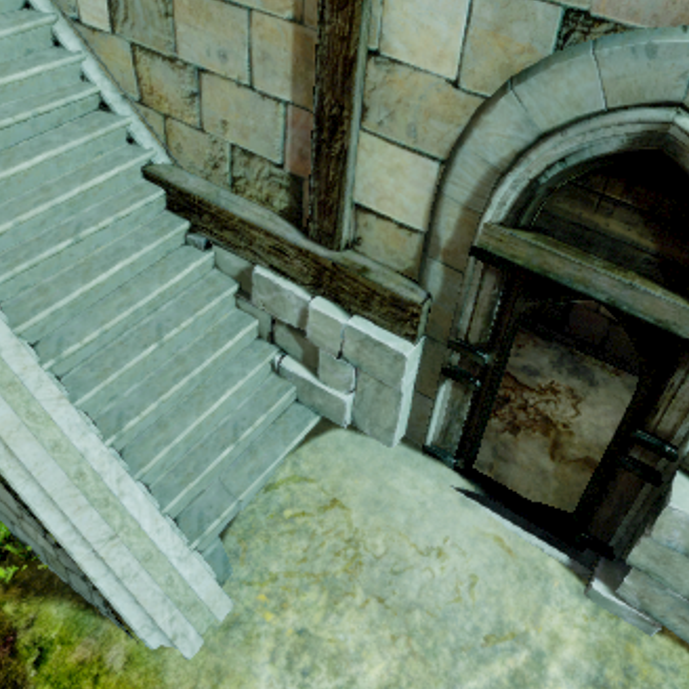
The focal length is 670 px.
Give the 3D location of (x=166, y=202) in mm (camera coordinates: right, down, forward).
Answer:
(-1640, -1352, 6244)

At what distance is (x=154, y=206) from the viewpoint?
6.16 metres

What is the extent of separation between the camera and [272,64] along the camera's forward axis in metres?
4.87

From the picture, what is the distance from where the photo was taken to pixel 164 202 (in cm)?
625

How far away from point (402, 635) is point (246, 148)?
13.3ft

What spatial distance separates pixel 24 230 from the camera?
5.45 metres

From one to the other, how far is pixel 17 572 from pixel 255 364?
2408 mm

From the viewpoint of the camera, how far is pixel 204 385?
605cm

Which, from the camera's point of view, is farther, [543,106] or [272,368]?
[272,368]

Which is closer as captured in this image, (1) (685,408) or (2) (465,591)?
(1) (685,408)

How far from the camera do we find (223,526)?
19.2 ft

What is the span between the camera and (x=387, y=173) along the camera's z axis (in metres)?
4.84

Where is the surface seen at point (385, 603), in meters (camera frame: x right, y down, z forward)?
(0.34, 1.99, 5.53)

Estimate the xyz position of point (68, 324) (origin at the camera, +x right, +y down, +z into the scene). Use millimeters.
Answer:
(-2181, -195, 5493)

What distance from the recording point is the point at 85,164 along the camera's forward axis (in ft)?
19.5

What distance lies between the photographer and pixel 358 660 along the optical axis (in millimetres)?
5247

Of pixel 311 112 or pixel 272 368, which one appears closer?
pixel 311 112

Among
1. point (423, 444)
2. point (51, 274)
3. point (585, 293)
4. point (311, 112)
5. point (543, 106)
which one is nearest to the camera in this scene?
point (543, 106)

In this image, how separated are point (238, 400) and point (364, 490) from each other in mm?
1382

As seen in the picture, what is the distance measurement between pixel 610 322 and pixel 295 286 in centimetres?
334

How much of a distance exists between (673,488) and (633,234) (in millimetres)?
1815

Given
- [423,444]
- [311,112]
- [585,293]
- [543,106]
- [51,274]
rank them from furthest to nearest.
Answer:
[423,444] > [51,274] > [311,112] > [585,293] > [543,106]

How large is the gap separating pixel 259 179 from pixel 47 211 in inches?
67.9
